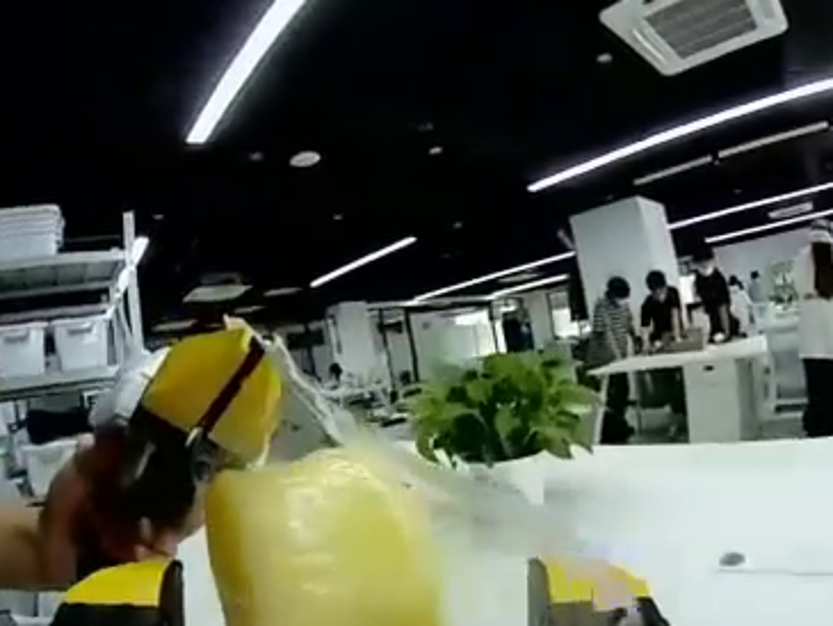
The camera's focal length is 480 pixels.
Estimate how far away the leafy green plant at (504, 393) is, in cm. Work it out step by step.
Actual size ≈ 18.7 cm
Edge pixels: (504, 355), (504, 460)
Apparent size = 460 - 355 = 105 px
Distance = focal length · actual size / apparent size = 480 · 18.7 / 105 = 85.5 cm
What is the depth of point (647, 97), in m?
2.717
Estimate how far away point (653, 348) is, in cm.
347.8
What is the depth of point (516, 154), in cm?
377.3
